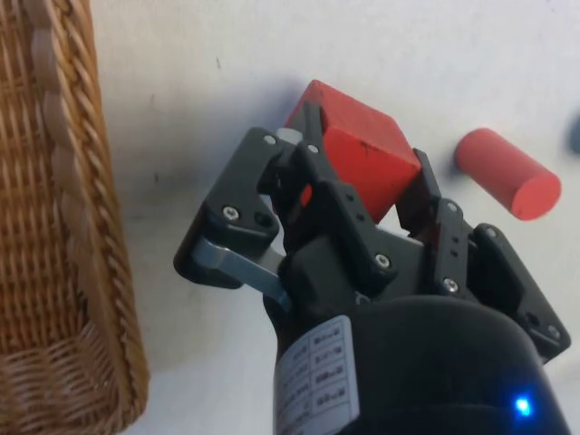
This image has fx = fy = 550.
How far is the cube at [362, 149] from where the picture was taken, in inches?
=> It's about 8.9 inches away.
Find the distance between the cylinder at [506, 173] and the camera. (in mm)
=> Roughly 293 millimeters from the viewpoint.
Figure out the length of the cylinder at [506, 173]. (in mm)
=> Estimated 65 millimeters.
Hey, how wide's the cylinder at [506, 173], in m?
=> Something like 0.029 meters.
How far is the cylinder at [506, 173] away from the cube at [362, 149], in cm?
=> I get 10.8 centimeters.
